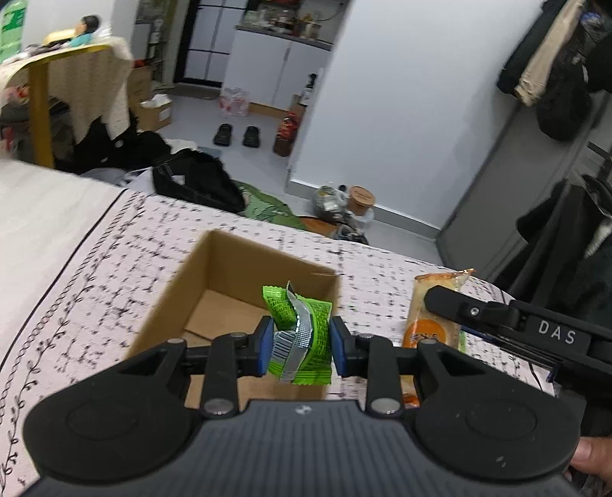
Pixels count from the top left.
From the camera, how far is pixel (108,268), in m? ~0.326 metres.
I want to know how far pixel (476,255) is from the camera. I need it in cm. ~120.9 centimetres.
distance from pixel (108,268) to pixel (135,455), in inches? ~14.7 inches.
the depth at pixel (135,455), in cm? ~3.8 centimetres.
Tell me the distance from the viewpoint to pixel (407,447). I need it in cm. ~4.5 centimetres.
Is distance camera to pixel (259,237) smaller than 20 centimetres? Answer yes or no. No.
